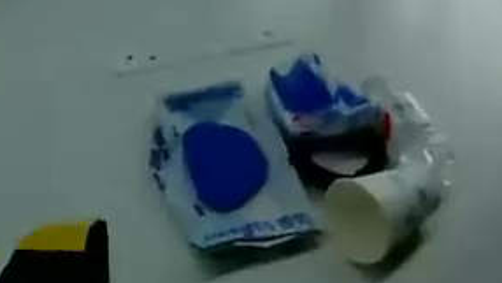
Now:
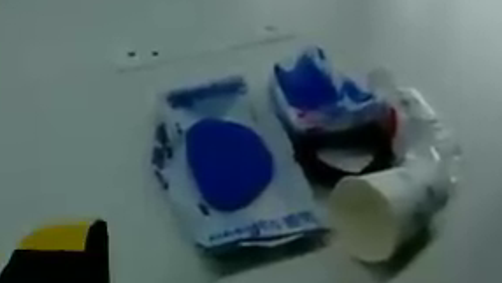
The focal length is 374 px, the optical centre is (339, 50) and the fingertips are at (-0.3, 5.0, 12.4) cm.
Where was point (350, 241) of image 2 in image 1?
[343, 243]
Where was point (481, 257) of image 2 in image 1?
[474, 260]
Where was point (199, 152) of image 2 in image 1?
[195, 154]
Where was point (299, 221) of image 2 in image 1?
[293, 223]
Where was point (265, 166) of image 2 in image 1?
[260, 168]
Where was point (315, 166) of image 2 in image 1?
[309, 168]
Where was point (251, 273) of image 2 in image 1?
[246, 272]
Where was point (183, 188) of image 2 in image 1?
[179, 190]
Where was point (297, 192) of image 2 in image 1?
[291, 194]
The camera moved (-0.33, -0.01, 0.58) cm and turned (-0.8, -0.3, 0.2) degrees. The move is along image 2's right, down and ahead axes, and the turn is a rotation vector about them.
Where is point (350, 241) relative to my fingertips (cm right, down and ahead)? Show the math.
Match in image 1: (343, 243)
Lens distortion: too large to triangulate
Depth ≈ 27.1 cm
Right of the camera ≈ 0.9 cm
Down from the camera ≈ 15.3 cm
From the fingertips = (right, down, depth) − fingertips = (0.9, 15.3, 27.1) − (-0.3, 5.0, 12.4) = (1.2, 10.3, 14.7) cm
Is that point where the fingertips would close? no
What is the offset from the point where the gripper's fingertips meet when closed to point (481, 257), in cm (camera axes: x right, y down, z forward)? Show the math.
Match in image 1: (474, 260)
Lens distortion: too large to triangulate
Depth ≈ 27.5 cm
Right of the camera ≈ 12.6 cm
Down from the camera ≈ 18.2 cm
From the fingertips = (right, down, depth) − fingertips = (12.6, 18.2, 27.5) − (-0.3, 5.0, 12.4) = (12.9, 13.2, 15.1) cm
Is that point where the fingertips would close? no
